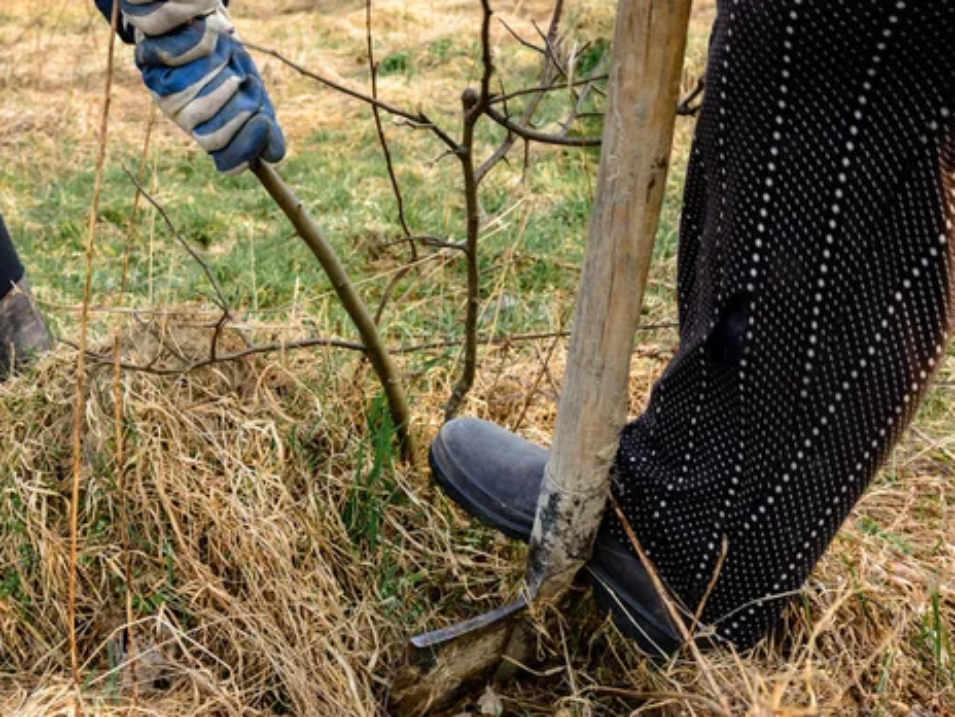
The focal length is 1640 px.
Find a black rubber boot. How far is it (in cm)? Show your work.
Location: (513, 511)
Endpoints: (441, 429), (680, 643)
Size in pixels = sqrt((680 - 441)^2 + (643 - 429)^2) = 321 px
Real size: about 26.0 cm
Depth = focal length * real size / size in pixels = 1640 * 26.0 / 321 = 132.8 cm
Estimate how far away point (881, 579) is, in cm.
135.7
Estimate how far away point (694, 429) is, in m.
1.19
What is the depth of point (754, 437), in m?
1.15
